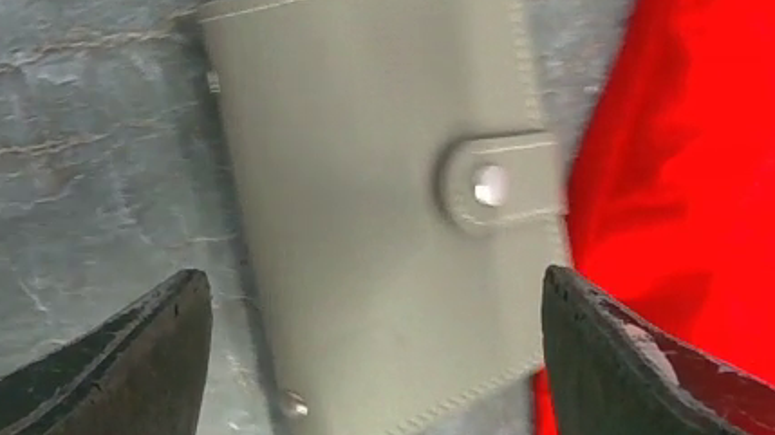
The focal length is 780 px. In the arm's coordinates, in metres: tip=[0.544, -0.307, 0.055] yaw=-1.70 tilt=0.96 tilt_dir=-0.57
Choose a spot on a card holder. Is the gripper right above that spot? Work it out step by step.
Card holder: pixel (394, 150)
Going straight down, the gripper lands at: (325, 272)
Offset right in the image ≈ 0.015 m
Offset up in the image ≈ 0.025 m
Image right, in the arm's axes = (cos(yaw), sin(yaw)) = (cos(-1.70), sin(-1.70)) = (-0.129, -0.992)
Image up, in the arm's axes = (-sin(yaw), cos(yaw)) = (0.992, -0.129)
Move = offset right × image right + offset up × image up = 0.015 × (-0.129, -0.992) + 0.025 × (0.992, -0.129) = (0.023, -0.018) m
New position = tip + move = (0.544, -0.307) + (0.023, -0.018) = (0.567, -0.325) m
Distance to move = √(0.023² + (-0.018)²) = 0.029 m
Lined up (within 0.02 m)? 0.029 ≥ 0.02, so no
